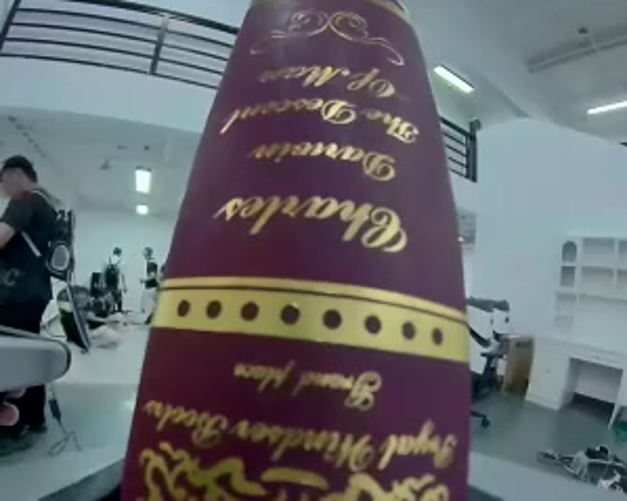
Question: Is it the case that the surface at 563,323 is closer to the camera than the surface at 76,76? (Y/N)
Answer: N

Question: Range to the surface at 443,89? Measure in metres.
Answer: 6.49 meters

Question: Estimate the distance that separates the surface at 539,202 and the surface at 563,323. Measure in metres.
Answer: 1.54 meters

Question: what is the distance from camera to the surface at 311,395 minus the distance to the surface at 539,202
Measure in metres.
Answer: -3.64 meters

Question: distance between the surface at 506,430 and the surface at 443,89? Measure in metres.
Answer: 6.64 meters

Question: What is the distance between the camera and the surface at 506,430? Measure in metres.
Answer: 2.35 meters

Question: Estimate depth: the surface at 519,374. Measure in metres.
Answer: 3.39 meters

